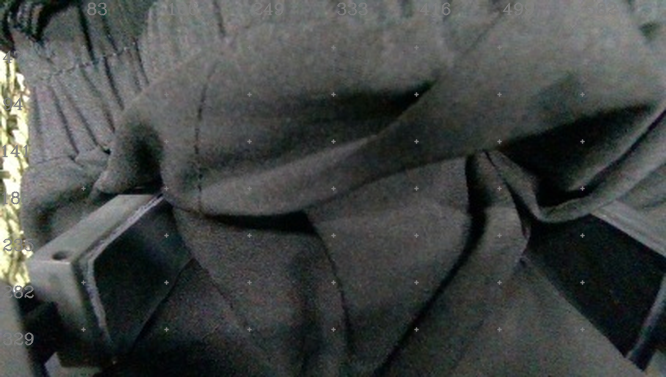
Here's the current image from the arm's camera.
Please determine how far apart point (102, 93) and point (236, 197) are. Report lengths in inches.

2.1 inches

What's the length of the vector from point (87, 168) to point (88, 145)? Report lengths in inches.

0.3 inches

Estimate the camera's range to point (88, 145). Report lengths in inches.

3.7 inches

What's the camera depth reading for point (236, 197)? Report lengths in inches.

3.1 inches

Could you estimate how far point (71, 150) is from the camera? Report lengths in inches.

3.7 inches

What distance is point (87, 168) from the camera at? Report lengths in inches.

3.6 inches

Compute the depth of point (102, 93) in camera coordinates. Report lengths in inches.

3.7 inches

